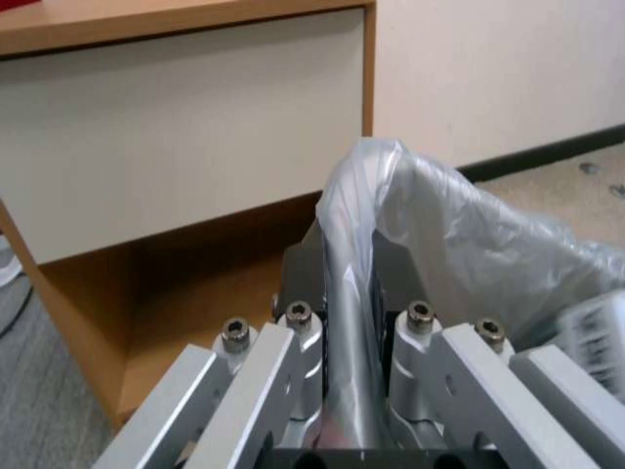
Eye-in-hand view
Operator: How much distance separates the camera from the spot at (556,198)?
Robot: 89.0 centimetres.
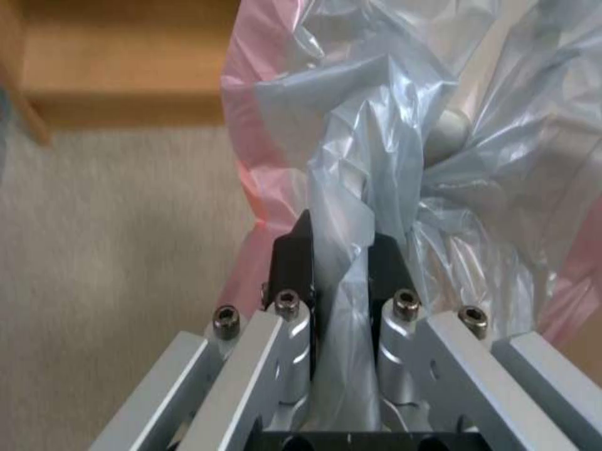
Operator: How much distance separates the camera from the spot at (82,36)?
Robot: 36.7 centimetres.
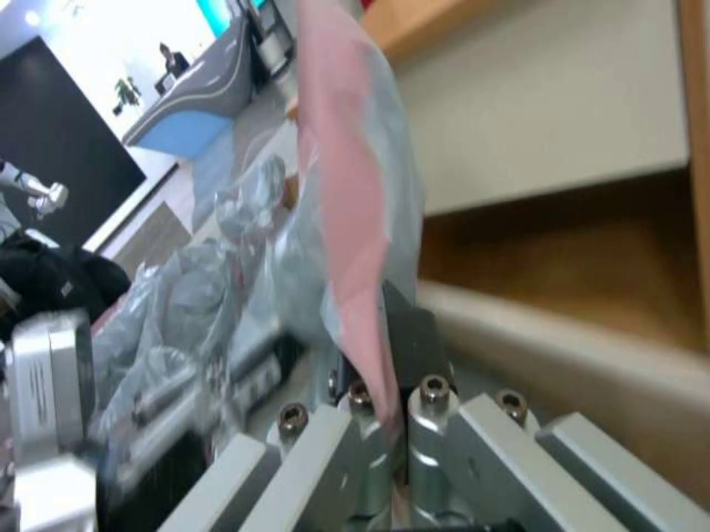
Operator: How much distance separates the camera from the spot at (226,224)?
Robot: 105.7 centimetres.
